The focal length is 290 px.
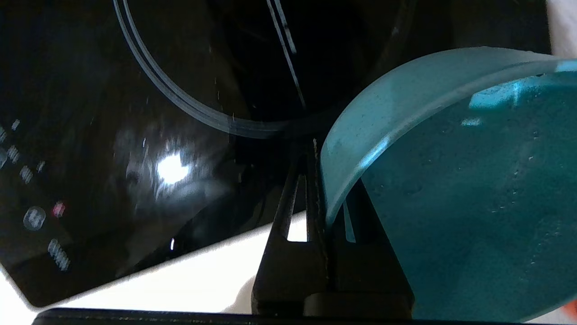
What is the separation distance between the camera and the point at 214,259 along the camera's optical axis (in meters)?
0.252

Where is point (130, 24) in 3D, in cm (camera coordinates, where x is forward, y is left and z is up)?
(19.7, 10.7, 9.5)

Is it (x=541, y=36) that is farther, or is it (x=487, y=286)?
(x=541, y=36)

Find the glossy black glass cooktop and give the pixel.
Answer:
(135, 136)

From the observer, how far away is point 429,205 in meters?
0.157

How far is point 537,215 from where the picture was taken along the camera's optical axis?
13.7cm

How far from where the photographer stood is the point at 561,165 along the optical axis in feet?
0.425

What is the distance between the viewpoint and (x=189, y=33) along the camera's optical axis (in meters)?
0.202

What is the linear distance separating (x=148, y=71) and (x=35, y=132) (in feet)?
0.306

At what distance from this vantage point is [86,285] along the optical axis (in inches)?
9.63

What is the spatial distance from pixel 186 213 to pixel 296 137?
10.7 centimetres

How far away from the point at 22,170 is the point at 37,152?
1.9cm

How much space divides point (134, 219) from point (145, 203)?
0.056 ft

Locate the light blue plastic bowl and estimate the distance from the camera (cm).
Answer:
(473, 190), 15.1 cm

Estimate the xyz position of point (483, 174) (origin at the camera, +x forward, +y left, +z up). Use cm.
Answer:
(14.7, -9.8, -0.5)

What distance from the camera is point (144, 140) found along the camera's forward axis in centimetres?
21.8

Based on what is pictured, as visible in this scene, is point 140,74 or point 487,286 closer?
point 487,286

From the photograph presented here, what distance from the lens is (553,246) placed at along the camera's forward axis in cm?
13.3

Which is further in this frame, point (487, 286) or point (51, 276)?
point (51, 276)
